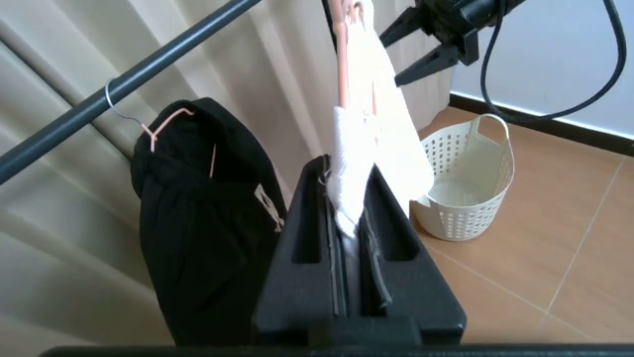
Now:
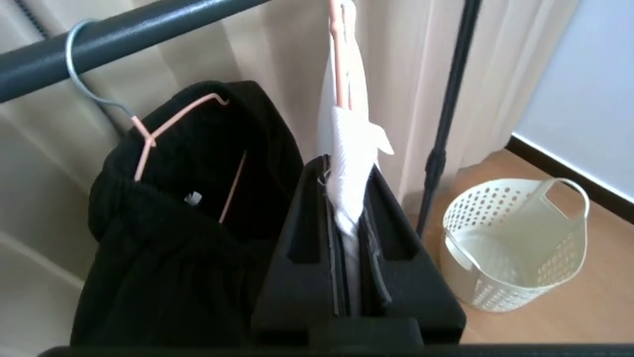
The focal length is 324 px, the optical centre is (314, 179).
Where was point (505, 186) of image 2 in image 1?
[446, 134]
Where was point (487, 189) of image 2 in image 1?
[433, 141]
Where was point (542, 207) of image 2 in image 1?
[479, 142]
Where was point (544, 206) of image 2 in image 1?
[480, 141]
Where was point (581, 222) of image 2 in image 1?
[507, 144]
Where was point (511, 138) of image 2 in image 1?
[450, 96]
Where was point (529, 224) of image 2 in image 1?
[476, 160]
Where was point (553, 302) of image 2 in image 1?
[513, 218]
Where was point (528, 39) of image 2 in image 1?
hidden
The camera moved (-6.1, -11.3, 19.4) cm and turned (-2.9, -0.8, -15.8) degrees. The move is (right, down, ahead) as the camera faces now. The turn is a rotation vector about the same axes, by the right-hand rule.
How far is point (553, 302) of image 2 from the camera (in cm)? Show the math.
In image 1: (513, 218)
Lens distortion: small
With the camera's turn undone = (513, 218) rotated by (2.9, 0.8, 15.8) degrees = (501, 255)
Parallax in x = 501 - 553 = -52 px
Pixels from centre = 501 - 314 = 187 px
Depth = (focal length · move right - pixels from centre · move ahead) / parallax = (324 · (-6.1) - 187 · 19.4) / (-52) = (-1976.4 - 3627.8) / (-52) = -5604.2 / (-52) = 107.8 cm
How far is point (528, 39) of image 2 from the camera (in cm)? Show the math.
In image 1: hidden, so can't triangulate
Depth by eye ≈ 93.0 cm
